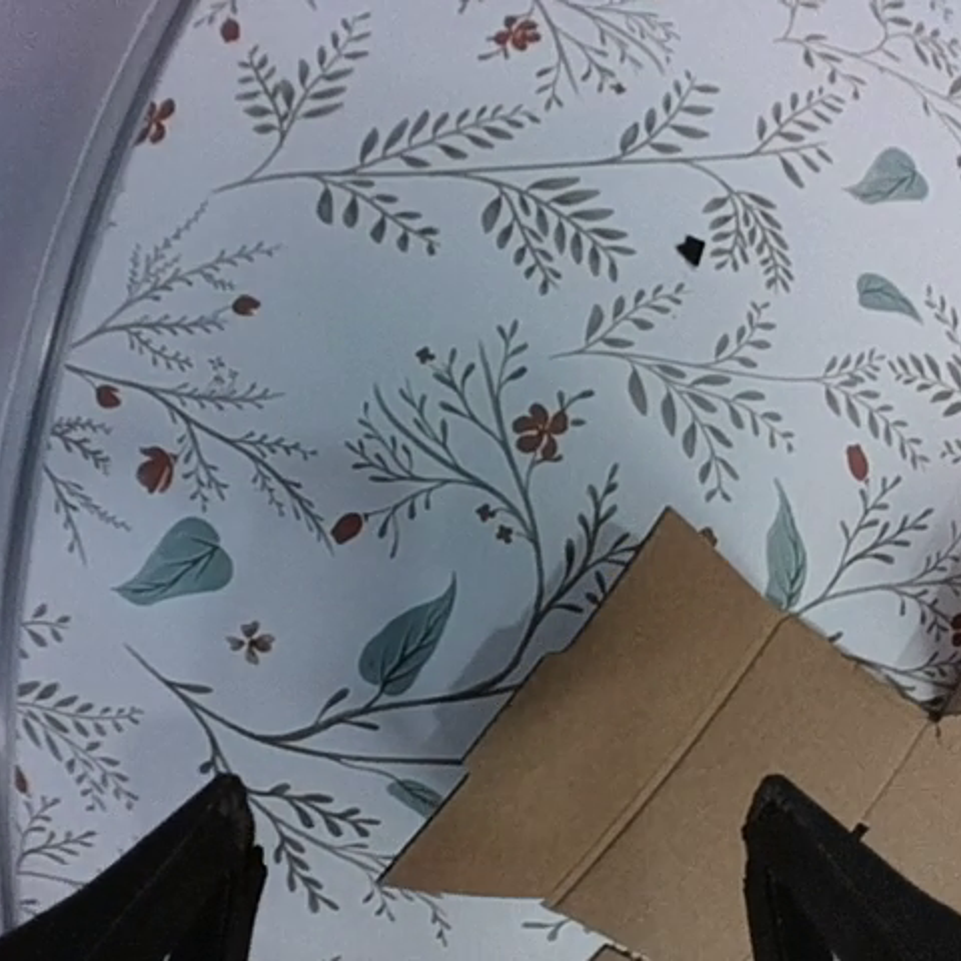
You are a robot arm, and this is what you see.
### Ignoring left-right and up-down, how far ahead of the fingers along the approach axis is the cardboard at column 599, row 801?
3.9cm

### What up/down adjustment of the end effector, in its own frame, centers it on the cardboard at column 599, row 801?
down 4.6cm

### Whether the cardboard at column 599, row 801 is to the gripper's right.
yep

